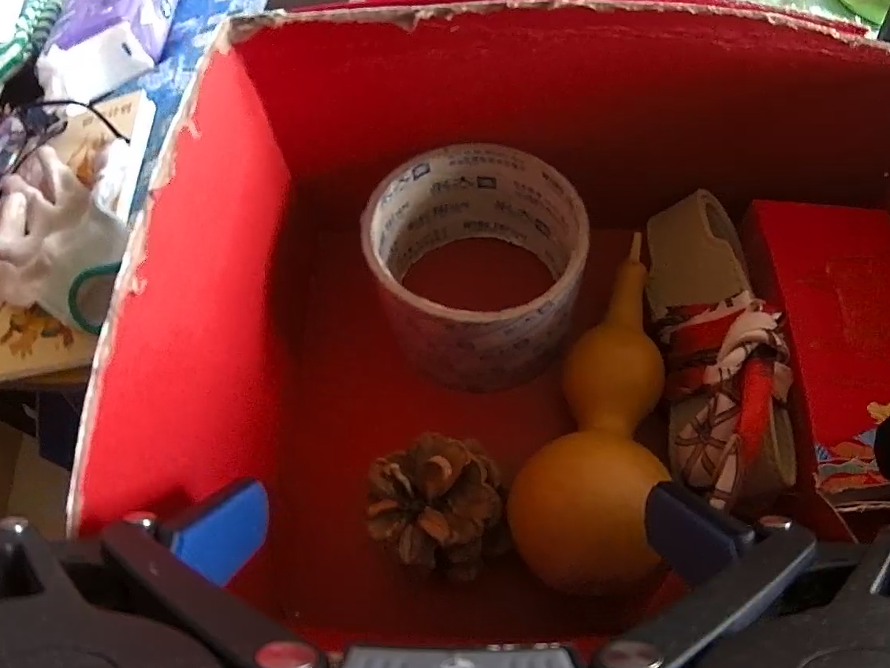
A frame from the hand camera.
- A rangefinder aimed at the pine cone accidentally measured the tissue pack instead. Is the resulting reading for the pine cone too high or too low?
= too high
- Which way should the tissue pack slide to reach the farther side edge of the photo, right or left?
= right
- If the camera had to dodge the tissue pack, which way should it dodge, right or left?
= right
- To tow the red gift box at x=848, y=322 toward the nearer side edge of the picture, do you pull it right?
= yes
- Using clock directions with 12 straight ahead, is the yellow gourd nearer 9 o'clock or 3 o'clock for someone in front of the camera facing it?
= 9 o'clock
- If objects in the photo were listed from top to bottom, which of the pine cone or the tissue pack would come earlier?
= the tissue pack
